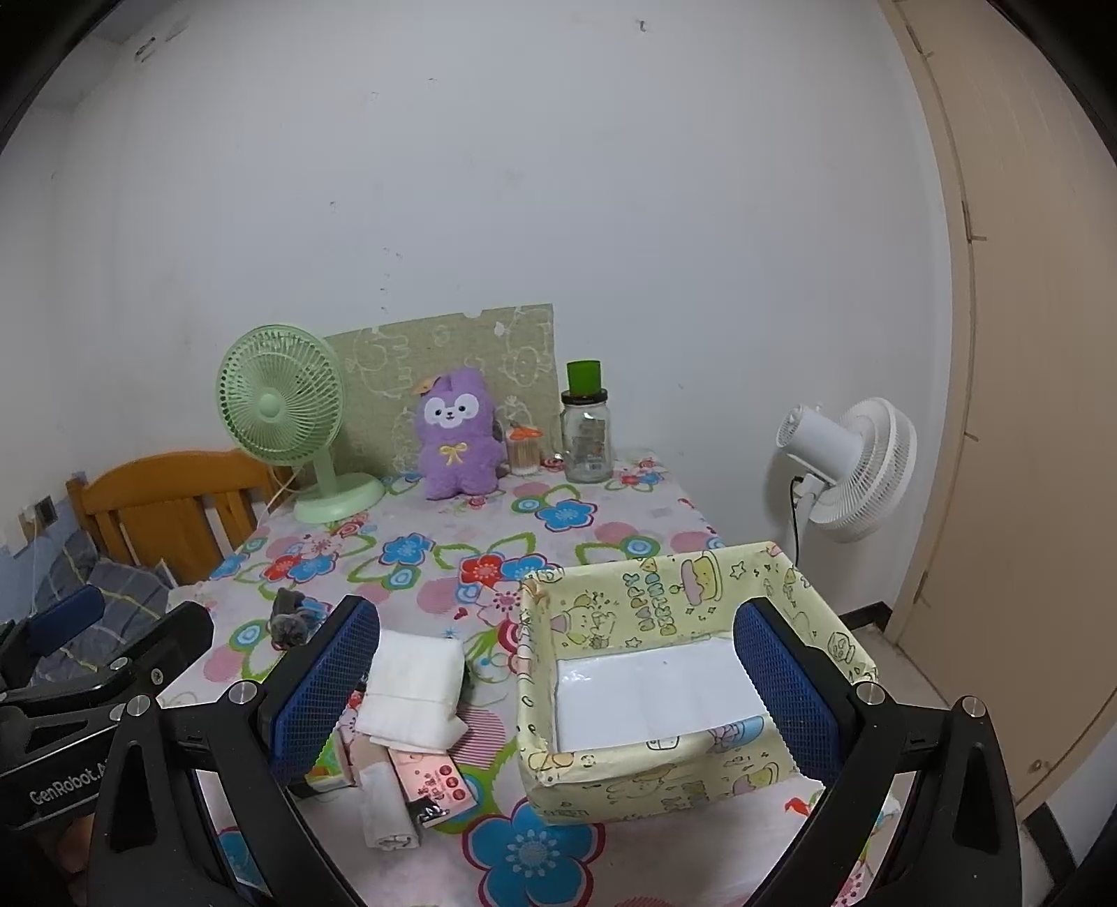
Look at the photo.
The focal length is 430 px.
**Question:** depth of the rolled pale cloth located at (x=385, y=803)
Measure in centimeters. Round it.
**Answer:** 20 centimeters

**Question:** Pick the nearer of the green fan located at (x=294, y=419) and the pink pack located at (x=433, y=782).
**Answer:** The pink pack

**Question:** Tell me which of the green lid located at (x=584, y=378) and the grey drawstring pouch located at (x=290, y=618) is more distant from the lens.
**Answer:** The green lid

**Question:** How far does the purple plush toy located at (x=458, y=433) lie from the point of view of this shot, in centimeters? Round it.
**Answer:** 66 centimeters

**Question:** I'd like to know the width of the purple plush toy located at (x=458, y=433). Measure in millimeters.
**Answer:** 127 millimeters

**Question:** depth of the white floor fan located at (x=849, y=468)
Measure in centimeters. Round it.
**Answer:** 65 centimeters

